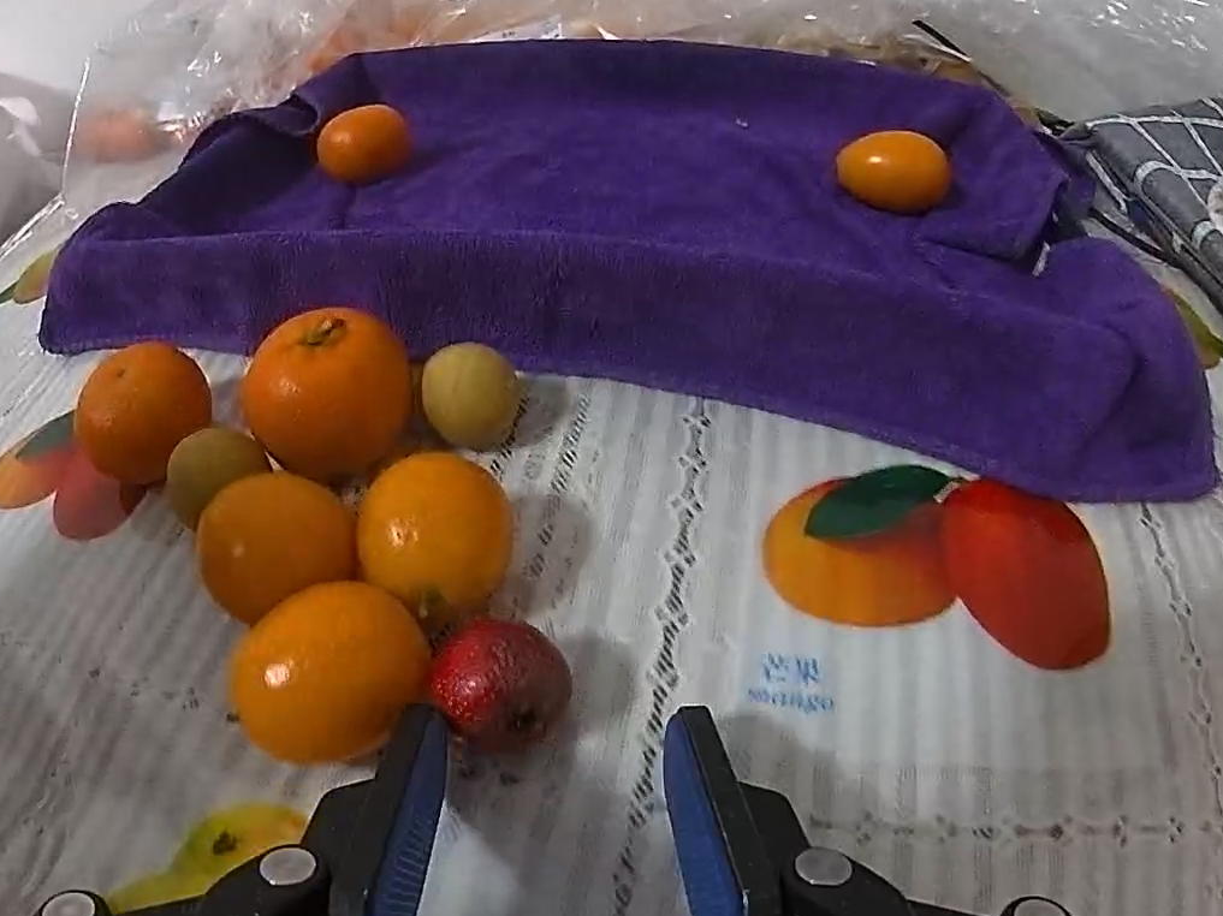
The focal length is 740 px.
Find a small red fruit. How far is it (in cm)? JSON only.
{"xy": [500, 684], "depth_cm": 12.1}
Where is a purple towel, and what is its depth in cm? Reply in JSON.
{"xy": [660, 275], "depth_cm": 16.6}
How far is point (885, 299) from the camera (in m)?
0.150
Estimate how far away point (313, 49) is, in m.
0.324
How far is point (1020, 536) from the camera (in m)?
0.148
